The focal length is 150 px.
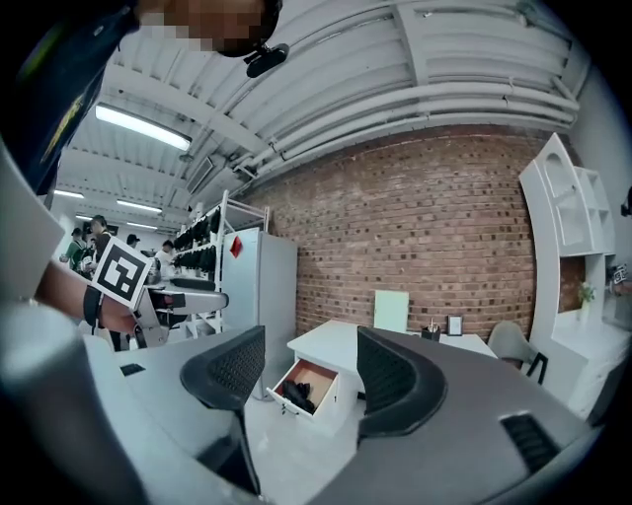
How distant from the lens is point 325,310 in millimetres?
1387

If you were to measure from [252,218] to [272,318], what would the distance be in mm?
1271

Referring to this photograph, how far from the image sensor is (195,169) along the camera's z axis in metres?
2.050

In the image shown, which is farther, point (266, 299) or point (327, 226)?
point (327, 226)

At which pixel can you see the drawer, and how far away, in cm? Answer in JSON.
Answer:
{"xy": [313, 375], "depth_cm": 82.6}

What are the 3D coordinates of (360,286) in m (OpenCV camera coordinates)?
(0.421, 0.294, 1.237)

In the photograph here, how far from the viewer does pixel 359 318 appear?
120.6cm

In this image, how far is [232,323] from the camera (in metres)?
1.180

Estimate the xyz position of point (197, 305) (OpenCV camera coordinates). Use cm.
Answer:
(-14.7, 6.8, 15.9)

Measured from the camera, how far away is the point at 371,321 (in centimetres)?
115.1

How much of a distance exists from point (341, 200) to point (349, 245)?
0.455 meters

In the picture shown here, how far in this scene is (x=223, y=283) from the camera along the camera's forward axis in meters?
1.294

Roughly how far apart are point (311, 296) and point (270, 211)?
1.244 meters

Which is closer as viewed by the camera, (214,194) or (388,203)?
(388,203)

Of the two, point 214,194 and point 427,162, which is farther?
point 214,194

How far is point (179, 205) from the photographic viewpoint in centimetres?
314.0

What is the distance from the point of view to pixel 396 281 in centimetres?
109.0

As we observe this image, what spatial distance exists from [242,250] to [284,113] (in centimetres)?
158.2
